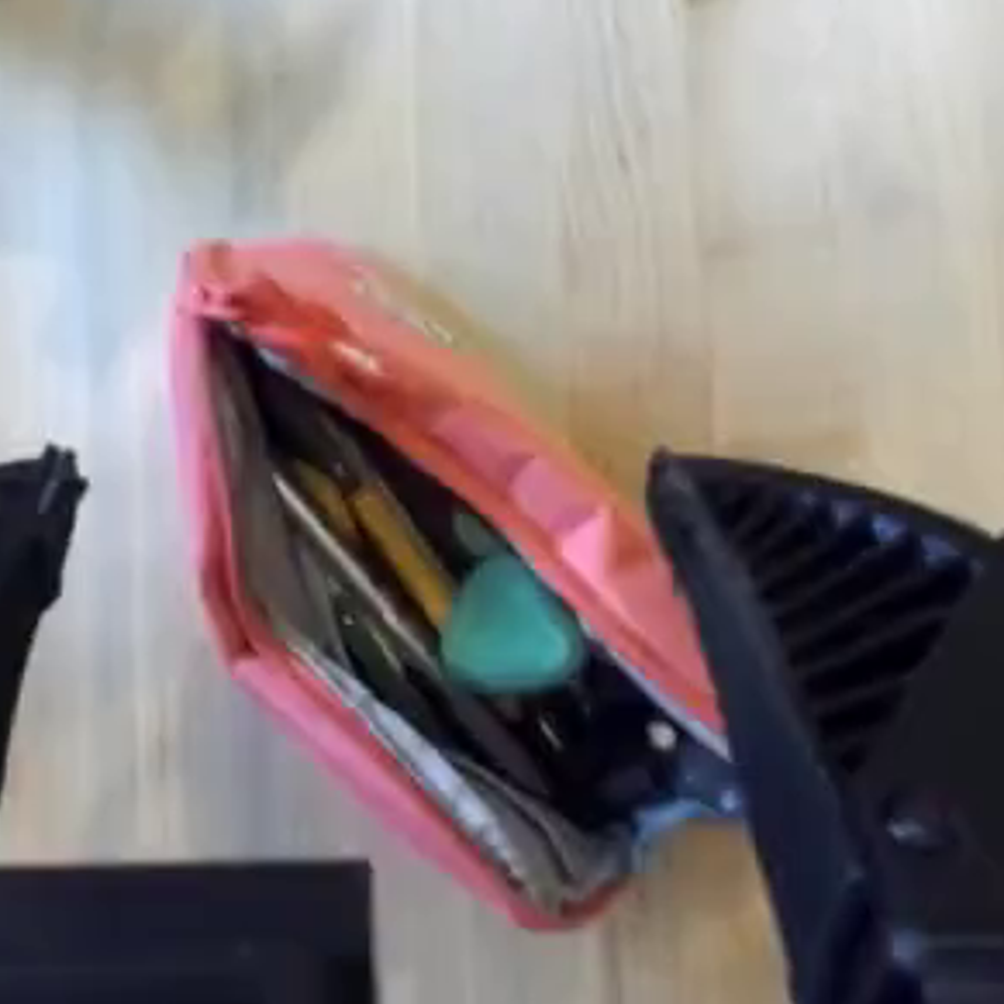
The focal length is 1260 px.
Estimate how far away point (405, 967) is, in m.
0.394
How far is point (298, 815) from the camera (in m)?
0.404
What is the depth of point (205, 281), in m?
0.335
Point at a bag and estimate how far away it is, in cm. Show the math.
Pixel: (405, 519)
Edge pixels: (173, 347), (676, 820)
Size in the image = √((676 − 173)² + (820 − 347)²) = 690 px
Physical size ≈ 19.4 cm
Depth = focal length × physical size ÷ size in the image = 1260 × 19.4 ÷ 690 = 35.4 cm
